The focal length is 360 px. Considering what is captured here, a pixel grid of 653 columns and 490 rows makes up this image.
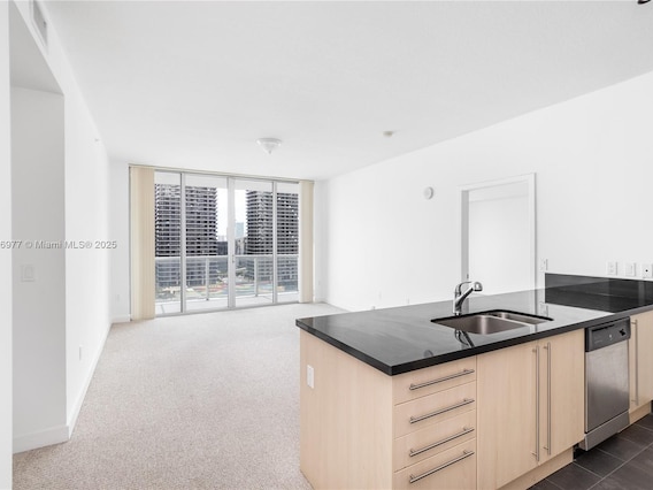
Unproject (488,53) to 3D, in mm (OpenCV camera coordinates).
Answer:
(1109, -1312, 2467)

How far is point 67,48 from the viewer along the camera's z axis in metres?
2.47

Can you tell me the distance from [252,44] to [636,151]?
117 inches

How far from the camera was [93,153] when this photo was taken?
402 cm

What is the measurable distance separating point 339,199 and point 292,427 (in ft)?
16.6

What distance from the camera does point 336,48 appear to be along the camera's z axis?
2433 millimetres

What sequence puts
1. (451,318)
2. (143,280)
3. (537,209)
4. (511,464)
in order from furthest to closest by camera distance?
(143,280) → (537,209) → (451,318) → (511,464)

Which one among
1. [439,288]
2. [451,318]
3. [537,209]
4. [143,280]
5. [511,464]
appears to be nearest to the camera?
[511,464]

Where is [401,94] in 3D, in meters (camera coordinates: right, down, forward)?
(0.66, -1.32, 3.18)

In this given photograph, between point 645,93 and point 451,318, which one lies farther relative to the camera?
point 645,93

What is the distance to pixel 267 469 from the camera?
216cm

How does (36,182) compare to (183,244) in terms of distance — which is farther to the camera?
(183,244)

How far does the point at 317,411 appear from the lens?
1.89m

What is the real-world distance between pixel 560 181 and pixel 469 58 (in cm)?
154

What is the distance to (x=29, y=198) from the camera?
2.39 metres

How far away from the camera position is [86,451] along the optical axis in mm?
2396

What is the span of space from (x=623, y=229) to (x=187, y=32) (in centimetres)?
347

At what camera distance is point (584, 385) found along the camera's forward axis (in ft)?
6.85

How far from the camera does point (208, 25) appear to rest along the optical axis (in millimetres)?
2191

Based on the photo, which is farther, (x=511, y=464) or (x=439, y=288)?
(x=439, y=288)

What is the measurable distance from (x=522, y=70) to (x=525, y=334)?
204 centimetres

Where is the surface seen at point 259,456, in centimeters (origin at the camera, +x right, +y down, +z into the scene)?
(-42, 133, 230)

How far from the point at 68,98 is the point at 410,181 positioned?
13.0ft
